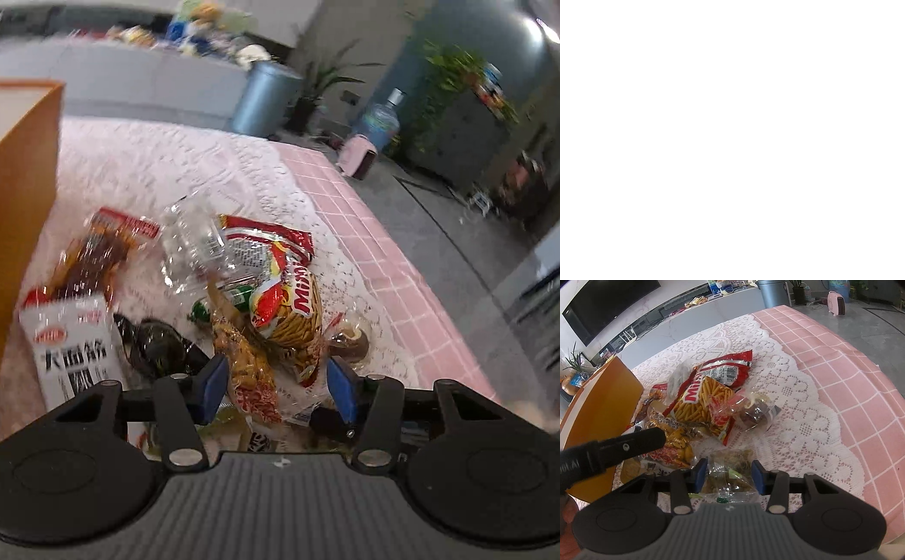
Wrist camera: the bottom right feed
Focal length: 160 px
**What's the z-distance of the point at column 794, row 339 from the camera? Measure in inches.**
10.8

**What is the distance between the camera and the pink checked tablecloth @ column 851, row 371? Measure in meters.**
0.188

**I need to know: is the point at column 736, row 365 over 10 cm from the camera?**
yes

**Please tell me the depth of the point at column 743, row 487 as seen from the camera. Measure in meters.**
0.131

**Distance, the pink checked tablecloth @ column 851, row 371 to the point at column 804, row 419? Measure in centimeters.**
12.6

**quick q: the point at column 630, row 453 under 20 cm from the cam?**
yes

